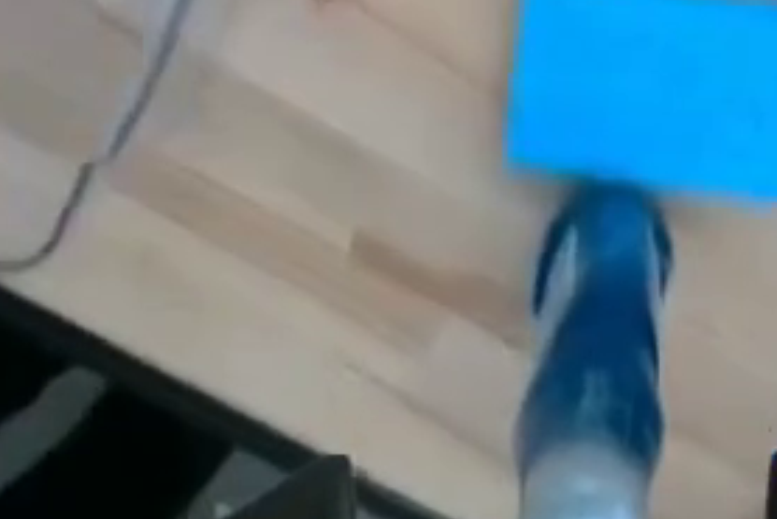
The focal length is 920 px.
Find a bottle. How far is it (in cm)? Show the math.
Location: (593, 413)
Opposite edges: (524, 395), (658, 403)
Span in the image = √((658 - 524)² + (403 - 395)²) = 134 px
Real span ≈ 3.5 cm
Distance = focal length × real span / span in the image = 920 × 3.5 / 134 = 24.0 cm
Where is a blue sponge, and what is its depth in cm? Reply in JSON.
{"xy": [674, 88], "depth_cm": 29.8}
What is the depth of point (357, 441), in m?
0.409
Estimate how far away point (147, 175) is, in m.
0.355
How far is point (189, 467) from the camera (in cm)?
42.1
